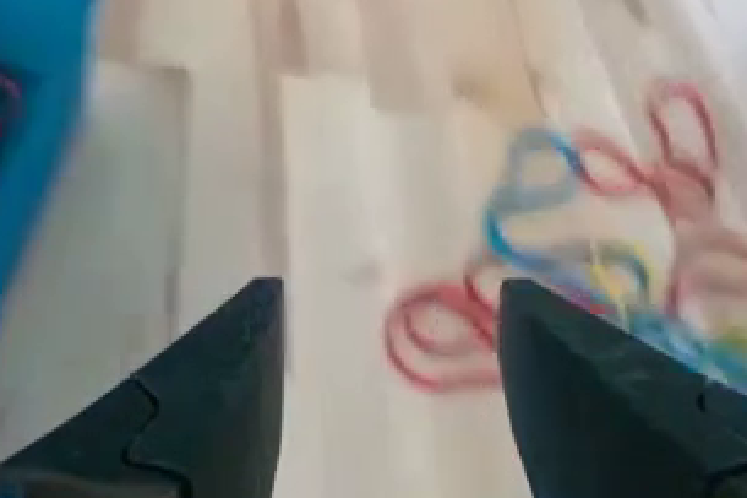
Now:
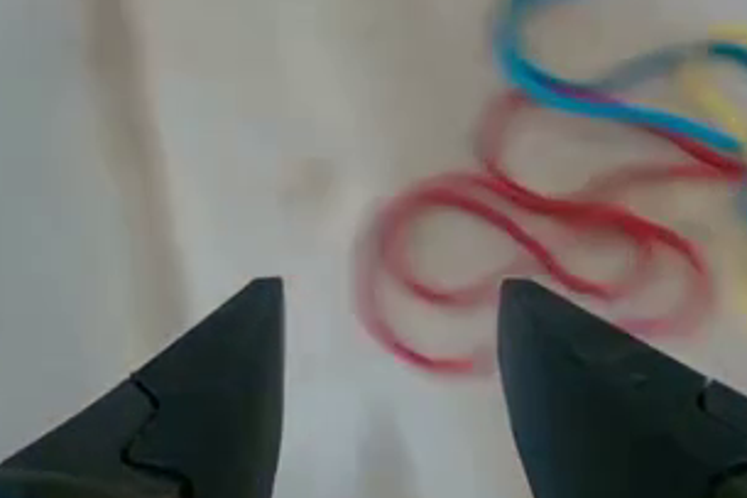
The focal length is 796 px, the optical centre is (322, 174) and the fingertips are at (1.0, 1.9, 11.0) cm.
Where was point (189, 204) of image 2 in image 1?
[298, 275]
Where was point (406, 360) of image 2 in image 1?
[410, 379]
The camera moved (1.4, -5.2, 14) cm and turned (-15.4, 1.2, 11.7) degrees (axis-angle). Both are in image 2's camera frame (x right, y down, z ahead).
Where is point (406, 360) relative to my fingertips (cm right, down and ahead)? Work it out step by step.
In image 1: (410, 379)
Lens distortion: small
With the camera's turn undone = (410, 379) rotated by (15.4, -1.2, -11.7) degrees = (408, 142)
Disparity in y = 142 - 360 = -218 px
Pixels from centre = 142 - 174 = -32 px
Depth = (focal length × move down - pixels from centre × move ahead) / disparity = (796 × (-5.2) - (-32) × 14) / (-218) = (-4139.2 - (-448)) / (-218) = -3691.2 / (-218) = 16.9 cm
Right of the camera = (x - centre x) × depth / focal length = (406 - 322) × 16.9 / 796 = 1.8 cm
Down from the camera = (y - centre y) × depth / focal length = (360 - 174) × 16.9 / 796 = 3.9 cm
Offset = (right, down, depth) - fingertips = (1.8, 3.9, 16.9) - (1.0, 1.9, 11.0) = (0.8, 2.0, 5.9) cm
If I closed now, would that point be between the fingertips? no
